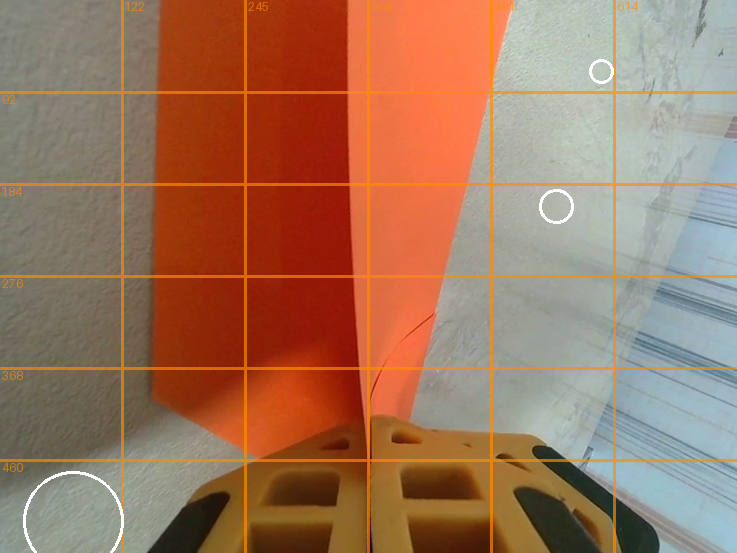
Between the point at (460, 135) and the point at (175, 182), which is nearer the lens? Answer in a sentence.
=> Between the point at (460, 135) and the point at (175, 182), the nearer to the camera turns out to be the point at (175, 182).
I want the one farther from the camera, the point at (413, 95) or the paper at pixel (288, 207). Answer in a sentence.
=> Out of the point at (413, 95) and the paper at pixel (288, 207), the one further from the camera is the point at (413, 95).
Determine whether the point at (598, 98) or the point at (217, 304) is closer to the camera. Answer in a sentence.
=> Looking at the point at (598, 98) and the point at (217, 304), the camera sits closer to the point at (217, 304).
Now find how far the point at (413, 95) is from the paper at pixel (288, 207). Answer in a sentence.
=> Taking depth into account, the paper at pixel (288, 207) and the point at (413, 95) are 4.2 centimetres apart.
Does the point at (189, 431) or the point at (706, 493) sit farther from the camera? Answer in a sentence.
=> Between the point at (189, 431) and the point at (706, 493), the greater distance from the camera belongs to the point at (706, 493).
